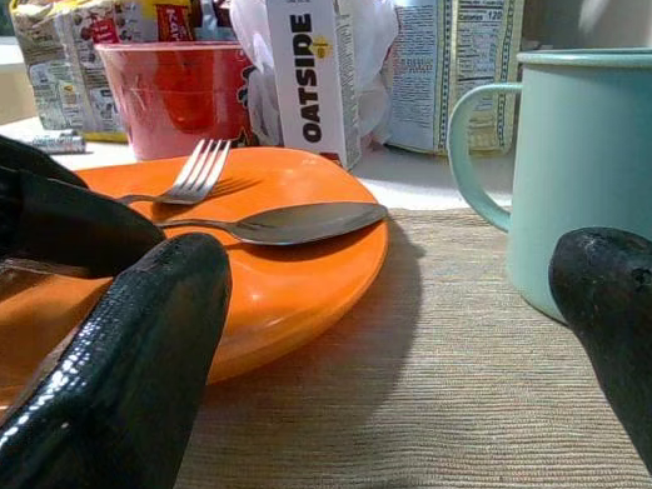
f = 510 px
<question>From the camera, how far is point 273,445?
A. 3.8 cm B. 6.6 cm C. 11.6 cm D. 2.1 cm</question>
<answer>C. 11.6 cm</answer>
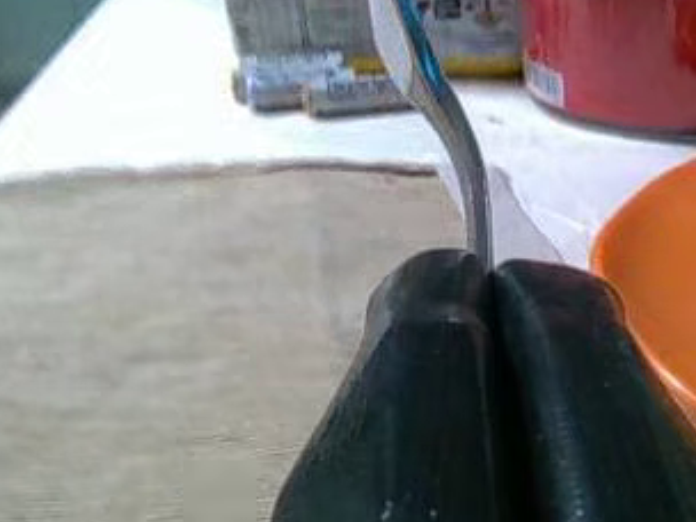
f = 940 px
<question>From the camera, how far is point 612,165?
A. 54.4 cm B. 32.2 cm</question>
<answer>B. 32.2 cm</answer>
